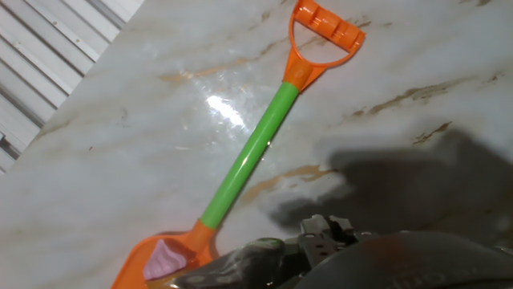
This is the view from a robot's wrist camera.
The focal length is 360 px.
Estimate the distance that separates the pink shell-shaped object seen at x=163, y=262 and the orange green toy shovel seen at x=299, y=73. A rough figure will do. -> ~24 centimetres
